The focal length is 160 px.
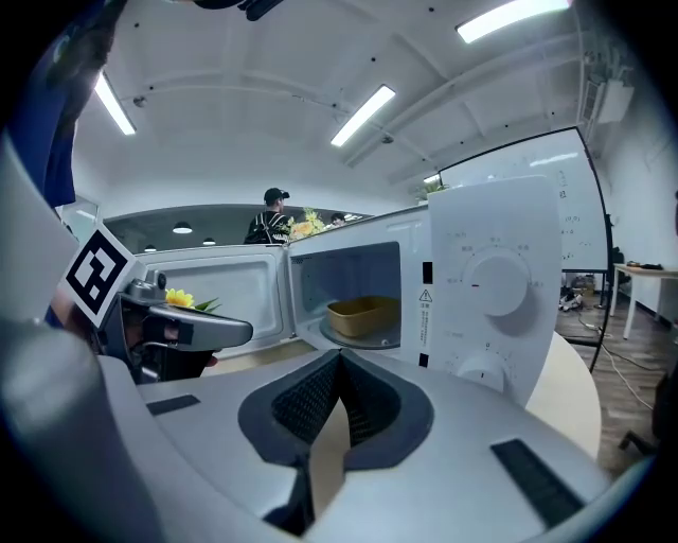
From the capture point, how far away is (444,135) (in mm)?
2337

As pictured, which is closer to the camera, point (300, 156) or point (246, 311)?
point (246, 311)

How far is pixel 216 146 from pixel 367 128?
2.781 metres

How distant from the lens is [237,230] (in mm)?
2677

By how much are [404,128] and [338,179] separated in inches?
68.16

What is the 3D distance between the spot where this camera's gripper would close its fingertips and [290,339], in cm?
33.4

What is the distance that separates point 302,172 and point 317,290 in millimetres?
3310

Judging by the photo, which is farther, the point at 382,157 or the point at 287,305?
the point at 382,157

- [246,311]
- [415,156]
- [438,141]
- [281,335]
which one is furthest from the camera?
[415,156]

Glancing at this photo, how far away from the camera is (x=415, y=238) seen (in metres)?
0.155

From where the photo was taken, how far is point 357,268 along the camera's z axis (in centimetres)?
53.9

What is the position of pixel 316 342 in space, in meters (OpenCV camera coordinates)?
(-0.052, 0.154, 0.326)

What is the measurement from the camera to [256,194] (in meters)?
2.587

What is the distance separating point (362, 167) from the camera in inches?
140.64

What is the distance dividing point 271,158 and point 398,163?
2.945m

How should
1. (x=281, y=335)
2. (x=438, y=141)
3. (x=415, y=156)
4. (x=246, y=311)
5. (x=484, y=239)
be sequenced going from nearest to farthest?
1. (x=484, y=239)
2. (x=246, y=311)
3. (x=281, y=335)
4. (x=438, y=141)
5. (x=415, y=156)

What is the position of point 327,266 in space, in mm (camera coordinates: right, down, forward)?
(-37, -11, 470)

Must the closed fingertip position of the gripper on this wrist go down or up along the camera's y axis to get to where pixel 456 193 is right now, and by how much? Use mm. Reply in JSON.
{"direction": "up", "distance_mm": 110}

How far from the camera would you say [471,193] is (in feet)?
0.289

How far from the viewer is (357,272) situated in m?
0.540

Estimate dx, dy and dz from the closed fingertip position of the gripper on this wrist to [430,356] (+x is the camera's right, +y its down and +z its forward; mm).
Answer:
(87, 24, 15)

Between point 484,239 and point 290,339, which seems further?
point 290,339

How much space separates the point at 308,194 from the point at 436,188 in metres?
3.287

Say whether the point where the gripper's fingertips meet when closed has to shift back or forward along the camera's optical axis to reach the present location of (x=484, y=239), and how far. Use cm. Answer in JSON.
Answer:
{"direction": "back", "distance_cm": 2.0}

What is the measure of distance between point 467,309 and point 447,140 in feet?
14.097

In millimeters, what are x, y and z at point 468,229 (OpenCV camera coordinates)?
(91, -29, 94)

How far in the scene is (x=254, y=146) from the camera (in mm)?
2343
